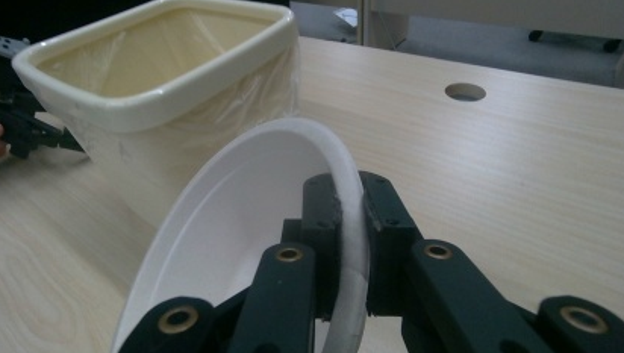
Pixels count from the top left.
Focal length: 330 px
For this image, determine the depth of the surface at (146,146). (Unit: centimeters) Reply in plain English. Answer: The estimated depth of the surface at (146,146) from the camera is 18.9 centimeters.
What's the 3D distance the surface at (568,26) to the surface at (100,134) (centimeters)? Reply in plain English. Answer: Measured point to point, the surface at (568,26) and the surface at (100,134) are 165.8 centimeters apart.
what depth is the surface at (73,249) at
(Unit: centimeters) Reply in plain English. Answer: From the viewpoint of this photo, the surface at (73,249) is 29.1 centimeters away.
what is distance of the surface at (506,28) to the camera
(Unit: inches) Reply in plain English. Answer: The range from the camera to the surface at (506,28) is 83.2 inches.
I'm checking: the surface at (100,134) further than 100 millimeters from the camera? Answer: Yes.
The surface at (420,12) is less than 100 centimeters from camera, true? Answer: No.
